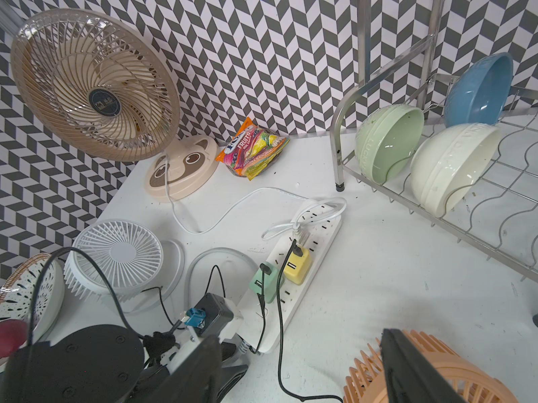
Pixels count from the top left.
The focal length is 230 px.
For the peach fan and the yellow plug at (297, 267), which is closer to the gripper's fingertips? the peach fan
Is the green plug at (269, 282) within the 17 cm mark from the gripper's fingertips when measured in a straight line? nope
